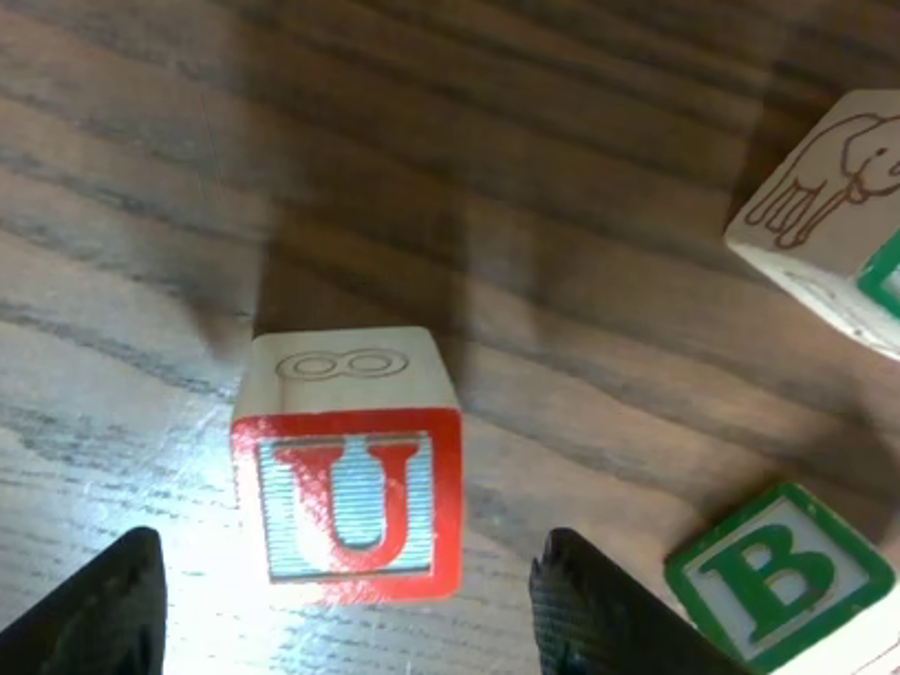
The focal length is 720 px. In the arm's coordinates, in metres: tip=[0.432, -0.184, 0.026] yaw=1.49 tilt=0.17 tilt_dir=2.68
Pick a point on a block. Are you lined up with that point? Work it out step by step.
Block: pixel (347, 418)
Where the gripper would land: (338, 566)
Offset right in the image ≈ 0.001 m
Offset up in the image ≈ 0.021 m
Image right, in the arm's axes = (cos(yaw), sin(yaw)) = (cos(1.49), sin(1.49)) = (0.081, 0.997)
Image up, in the arm's axes = (-sin(yaw), cos(yaw)) = (-0.997, 0.081)
Move = offset right × image right + offset up × image up = 0.001 × (0.081, 0.997) + 0.021 × (-0.997, 0.081) = (-0.021, 0.003) m
Target = tip + move = (0.432, -0.184) + (-0.021, 0.003) = (0.411, -0.181) m
Length of the move = √((-0.021)² + 0.003²) = 0.021 m
Lined up (within 0.02 m)? 0.021 ≥ 0.02, so no
